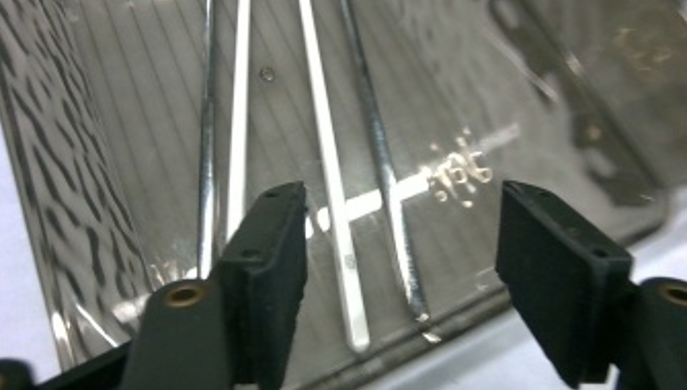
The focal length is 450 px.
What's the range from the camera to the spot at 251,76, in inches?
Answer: 8.2 in.
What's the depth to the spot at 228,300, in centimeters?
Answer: 7.2 cm.
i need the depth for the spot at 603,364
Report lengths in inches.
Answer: 2.9 in.
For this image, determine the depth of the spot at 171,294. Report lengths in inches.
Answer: 2.8 in.
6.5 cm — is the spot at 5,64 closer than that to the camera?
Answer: No.
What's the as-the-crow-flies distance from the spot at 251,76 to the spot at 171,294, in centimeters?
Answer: 15.4 cm.
